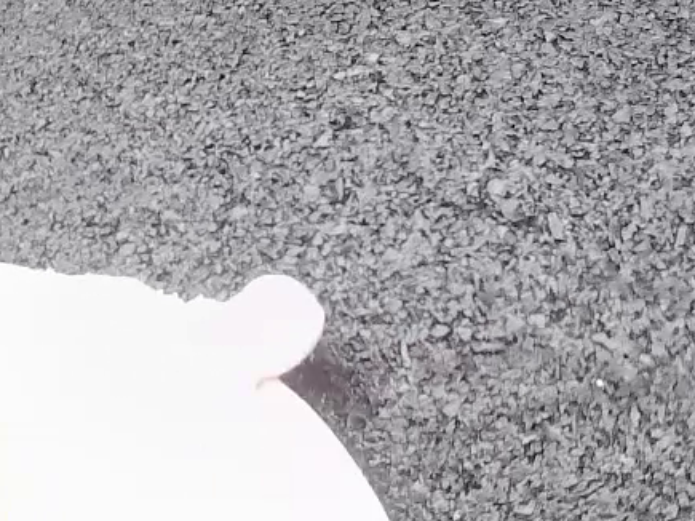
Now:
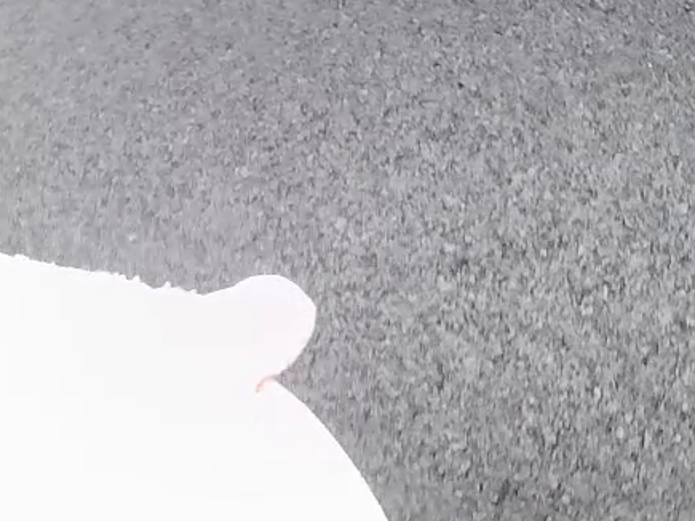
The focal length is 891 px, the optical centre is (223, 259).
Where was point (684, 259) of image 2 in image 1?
out of view
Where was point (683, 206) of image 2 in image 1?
out of view
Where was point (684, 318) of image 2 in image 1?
out of view
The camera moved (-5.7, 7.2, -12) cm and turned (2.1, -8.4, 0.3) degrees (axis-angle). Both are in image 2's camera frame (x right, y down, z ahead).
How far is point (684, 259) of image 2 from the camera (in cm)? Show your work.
In image 1: out of view, so can't triangulate
Depth ≈ 18.4 cm
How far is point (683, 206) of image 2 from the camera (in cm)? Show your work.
In image 1: out of view, so can't triangulate
Depth ≈ 18.9 cm
